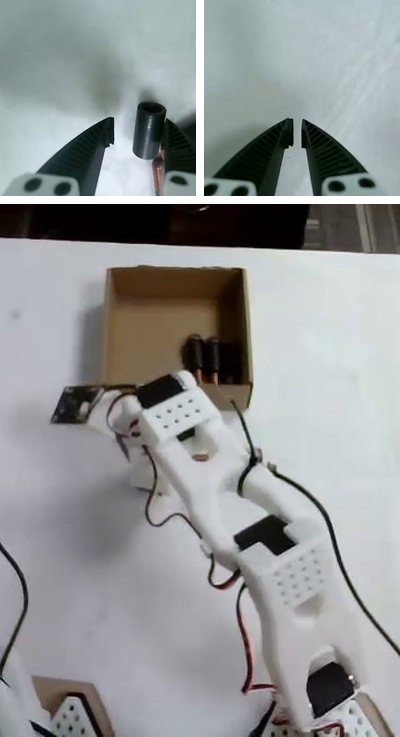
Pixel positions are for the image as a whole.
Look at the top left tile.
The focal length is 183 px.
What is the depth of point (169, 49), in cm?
10.8
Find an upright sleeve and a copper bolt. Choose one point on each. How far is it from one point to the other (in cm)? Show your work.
Upright sleeve: at (150, 130), depth ≈ 11.1 cm
Copper bolt: at (158, 173), depth ≈ 13.6 cm
Offset in the image plane ≈ 3.7 cm
Depth offset = 13.6 − 11.1 = 2.5 cm
Straight-line distance = √(offset in the image plane² + depth offset²) = √(3.7² + 2.5²) = 4.5 cm
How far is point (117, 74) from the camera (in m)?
0.114
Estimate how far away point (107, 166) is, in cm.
14.4
